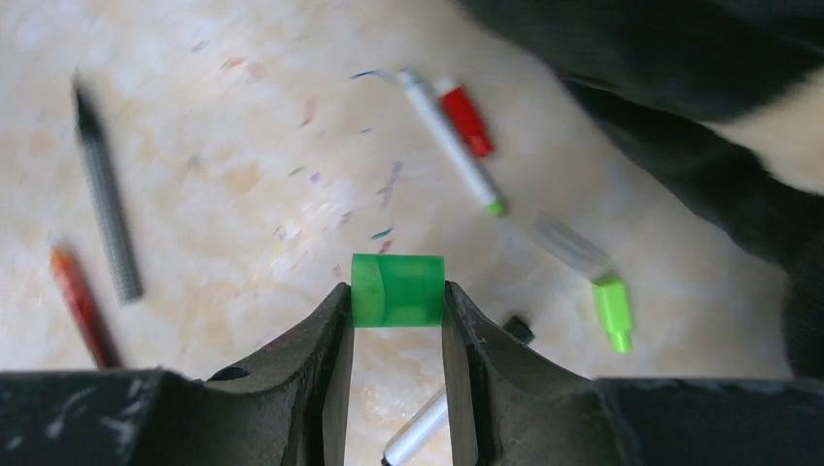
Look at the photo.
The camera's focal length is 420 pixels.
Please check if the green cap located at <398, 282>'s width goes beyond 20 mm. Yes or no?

yes

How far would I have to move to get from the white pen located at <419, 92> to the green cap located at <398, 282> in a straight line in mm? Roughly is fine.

They're about 106 mm apart.

